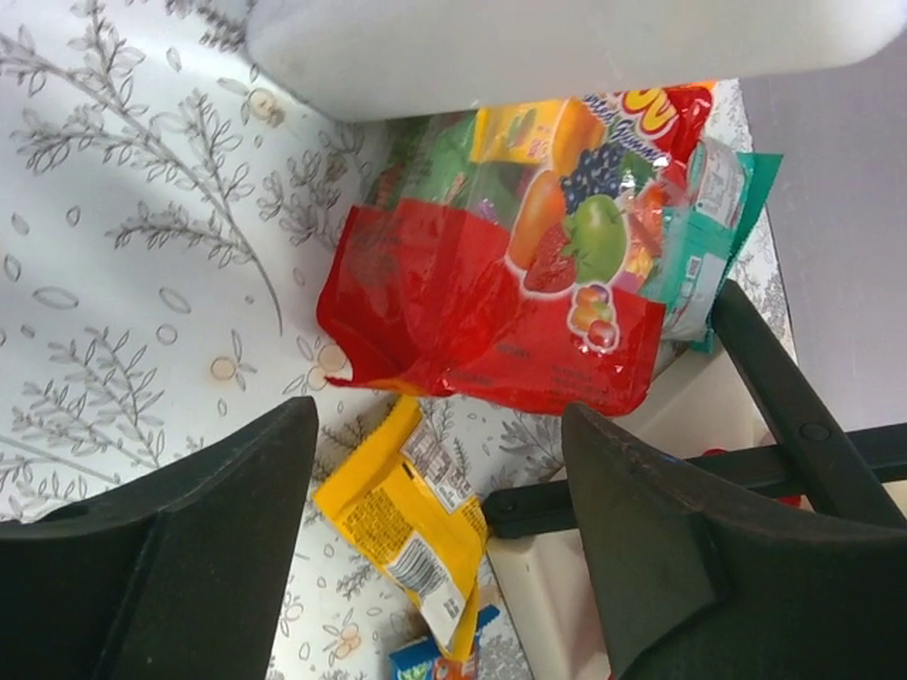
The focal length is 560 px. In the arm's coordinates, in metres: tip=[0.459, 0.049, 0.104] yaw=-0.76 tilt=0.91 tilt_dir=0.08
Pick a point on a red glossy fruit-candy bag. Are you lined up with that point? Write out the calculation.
Red glossy fruit-candy bag: pixel (489, 275)
Going straight down, the gripper lands at: (365, 380)
Gap right in the picture ≈ 0.038 m
Gap up in the picture ≈ 0.032 m
Picture right, in the arm's axes = (cos(yaw), sin(yaw)) = (cos(-0.76), sin(-0.76)) = (0.725, -0.689)
Picture up, in the arm's axes = (-sin(yaw), cos(yaw)) = (0.689, 0.725)
Move = gap right × picture right + gap up × picture up = 0.038 × (0.725, -0.689) + 0.032 × (0.689, 0.725) = (0.050, -0.003) m
Goal = tip + move = (0.459, 0.049) + (0.050, -0.003) = (0.509, 0.046) m
Distance to move = √(0.050² + (-0.003)²) = 0.050 m
Lined up (within 0.02 m)? 0.050 ≥ 0.02, so no
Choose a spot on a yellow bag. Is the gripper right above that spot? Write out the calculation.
Yellow bag: pixel (398, 499)
Going straight down, the gripper lands at: (365, 380)
Gap right in the picture ≈ 0.032 m
Gap up in the picture ≈ -0.065 m
Picture right, in the arm's axes = (cos(yaw), sin(yaw)) = (cos(-0.76), sin(-0.76)) = (0.725, -0.689)
Picture up, in the arm's axes = (-sin(yaw), cos(yaw)) = (0.689, 0.725)
Move = gap right × picture right + gap up × picture up = 0.032 × (0.725, -0.689) + (-0.065) × (0.689, 0.725) = (-0.022, -0.069) m
Goal = tip + move = (0.459, 0.049) + (-0.022, -0.069) = (0.437, -0.020) m
Distance to move = √((-0.022)² + (-0.069)²) = 0.072 m
Lined up (within 0.02 m)? 0.072 ≥ 0.02, so no
